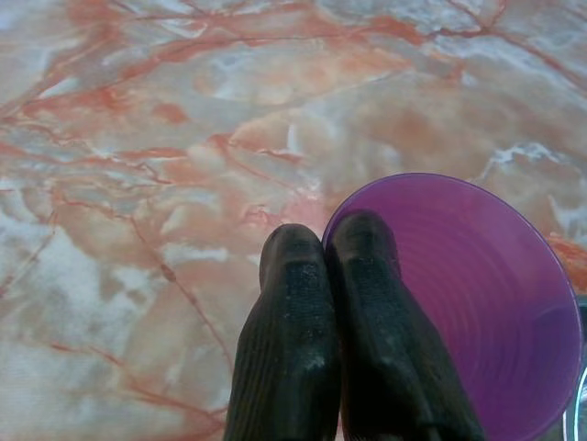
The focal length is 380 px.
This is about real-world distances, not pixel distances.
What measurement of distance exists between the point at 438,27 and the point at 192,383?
43.2 centimetres

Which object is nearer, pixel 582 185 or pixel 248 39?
pixel 582 185

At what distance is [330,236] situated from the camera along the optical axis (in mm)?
102

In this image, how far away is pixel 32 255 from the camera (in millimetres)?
201

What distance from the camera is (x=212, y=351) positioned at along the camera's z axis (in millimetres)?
189

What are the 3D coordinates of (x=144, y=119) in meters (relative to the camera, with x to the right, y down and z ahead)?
(-0.107, -0.074, 0.268)

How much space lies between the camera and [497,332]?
120mm

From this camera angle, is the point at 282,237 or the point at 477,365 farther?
the point at 477,365

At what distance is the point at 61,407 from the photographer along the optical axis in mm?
166

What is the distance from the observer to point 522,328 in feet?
0.378

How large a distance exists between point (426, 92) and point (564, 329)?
0.925 ft

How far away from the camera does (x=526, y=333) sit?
0.113m

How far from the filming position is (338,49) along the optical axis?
35.8 cm

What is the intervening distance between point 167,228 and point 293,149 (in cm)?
10.8

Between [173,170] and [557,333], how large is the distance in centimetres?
22.0

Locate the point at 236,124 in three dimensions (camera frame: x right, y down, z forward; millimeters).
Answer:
(-43, -73, 280)

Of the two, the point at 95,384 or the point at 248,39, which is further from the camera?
the point at 248,39

